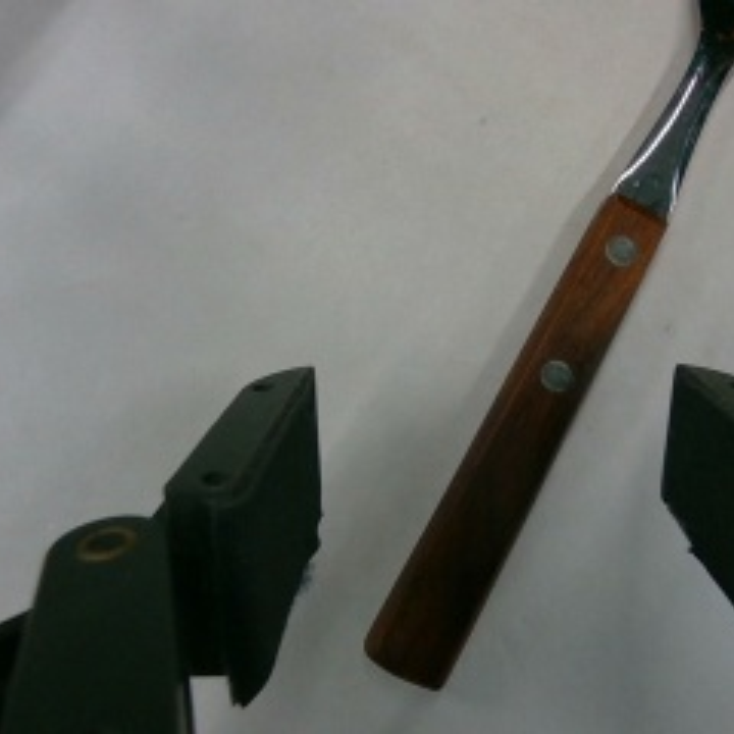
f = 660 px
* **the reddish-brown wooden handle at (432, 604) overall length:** 9.7 centimetres
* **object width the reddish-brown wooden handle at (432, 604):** 1.4 centimetres
